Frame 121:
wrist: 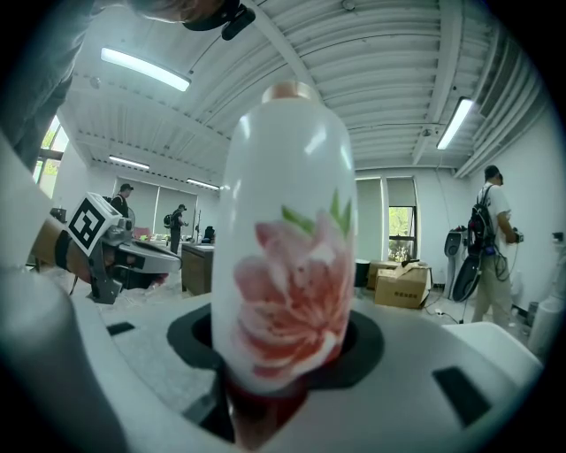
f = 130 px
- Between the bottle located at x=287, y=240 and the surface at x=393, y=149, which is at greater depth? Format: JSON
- {"answer": "surface at x=393, y=149"}
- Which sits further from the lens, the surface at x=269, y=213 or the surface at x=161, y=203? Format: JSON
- {"answer": "surface at x=161, y=203"}
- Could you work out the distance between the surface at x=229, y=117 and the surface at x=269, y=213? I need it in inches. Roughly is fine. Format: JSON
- {"answer_in": 103}
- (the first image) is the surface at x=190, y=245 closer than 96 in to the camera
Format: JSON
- {"answer": true}
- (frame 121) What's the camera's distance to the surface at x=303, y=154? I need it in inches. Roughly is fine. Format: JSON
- {"answer_in": 3}
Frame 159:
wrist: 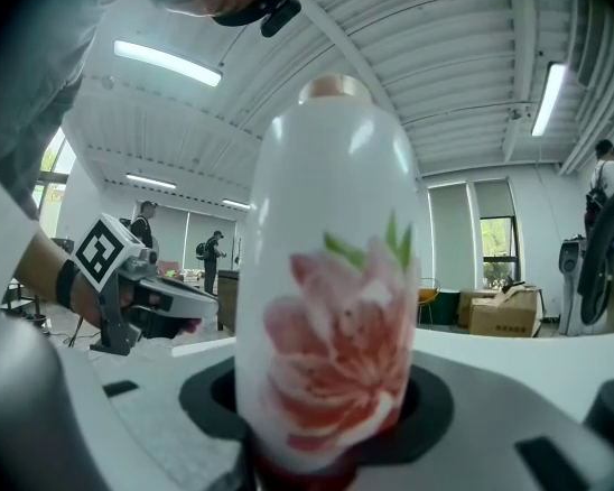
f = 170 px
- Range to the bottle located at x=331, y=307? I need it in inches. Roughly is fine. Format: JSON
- {"answer_in": 2}
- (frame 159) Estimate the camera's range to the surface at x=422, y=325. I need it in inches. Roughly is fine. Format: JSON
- {"answer_in": 80}
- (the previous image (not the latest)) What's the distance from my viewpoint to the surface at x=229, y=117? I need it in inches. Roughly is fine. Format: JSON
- {"answer_in": 70}
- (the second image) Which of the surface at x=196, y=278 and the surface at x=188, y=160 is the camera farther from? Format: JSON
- {"answer": "surface at x=196, y=278"}
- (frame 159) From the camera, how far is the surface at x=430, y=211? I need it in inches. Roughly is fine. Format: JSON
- {"answer_in": 109}
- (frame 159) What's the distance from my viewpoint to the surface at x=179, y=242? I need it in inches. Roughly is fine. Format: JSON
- {"answer_in": 190}
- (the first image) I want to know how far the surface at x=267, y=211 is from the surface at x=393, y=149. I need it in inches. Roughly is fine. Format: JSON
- {"answer_in": 137}
